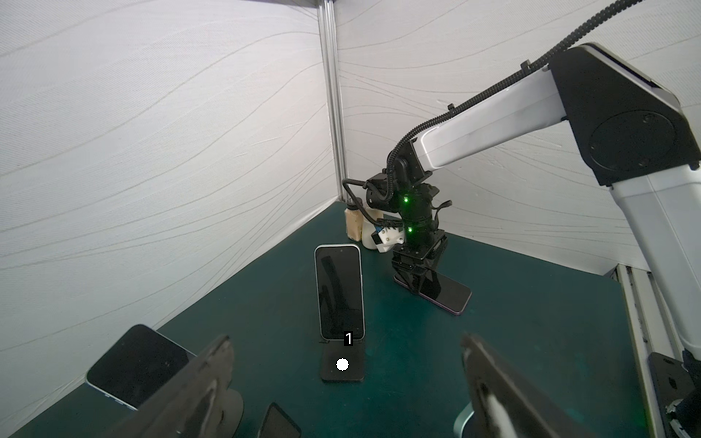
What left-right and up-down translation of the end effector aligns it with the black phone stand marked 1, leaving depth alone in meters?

left by 0.003, down by 0.303

